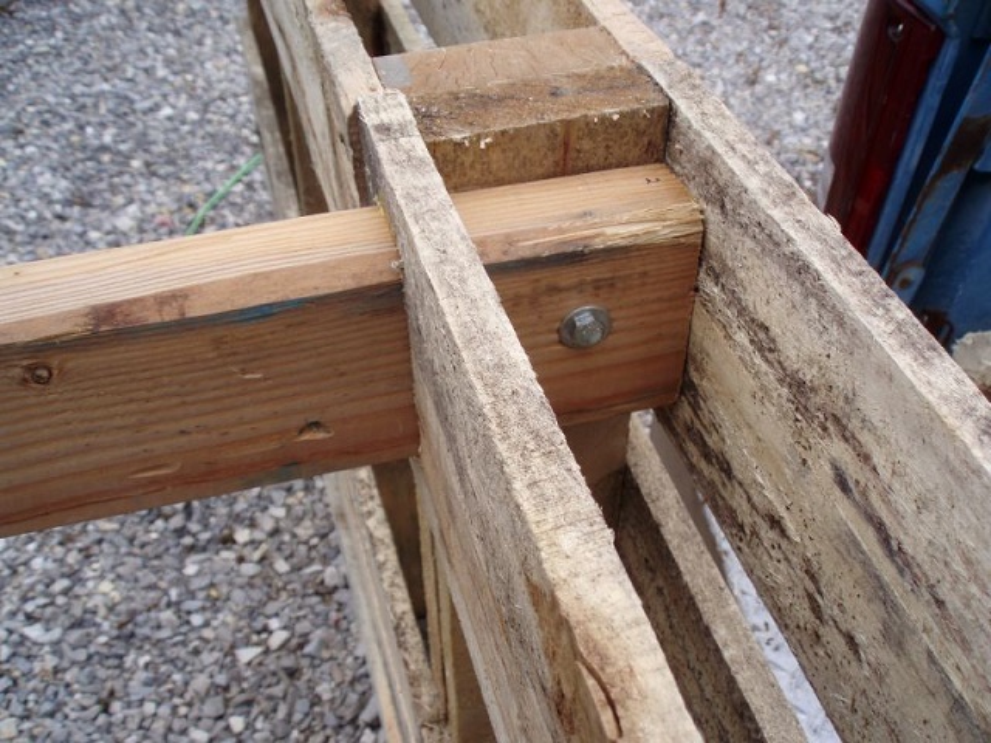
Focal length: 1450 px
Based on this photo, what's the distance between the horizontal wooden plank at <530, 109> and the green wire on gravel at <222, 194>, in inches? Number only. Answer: 33.7
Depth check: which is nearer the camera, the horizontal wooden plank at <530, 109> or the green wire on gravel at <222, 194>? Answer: horizontal wooden plank
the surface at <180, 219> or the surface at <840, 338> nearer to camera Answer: surface at <840, 338>
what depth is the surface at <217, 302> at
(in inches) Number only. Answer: 22.7
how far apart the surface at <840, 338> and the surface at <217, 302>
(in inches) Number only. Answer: 9.7
